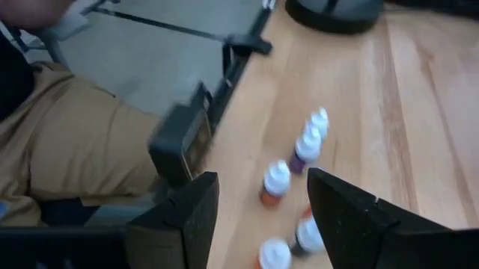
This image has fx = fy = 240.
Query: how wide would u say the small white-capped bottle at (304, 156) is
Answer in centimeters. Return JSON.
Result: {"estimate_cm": 2.0}
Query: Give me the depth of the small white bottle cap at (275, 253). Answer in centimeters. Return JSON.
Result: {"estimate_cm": 13.2}
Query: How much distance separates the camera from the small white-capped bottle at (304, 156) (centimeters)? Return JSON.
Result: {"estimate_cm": 19.0}
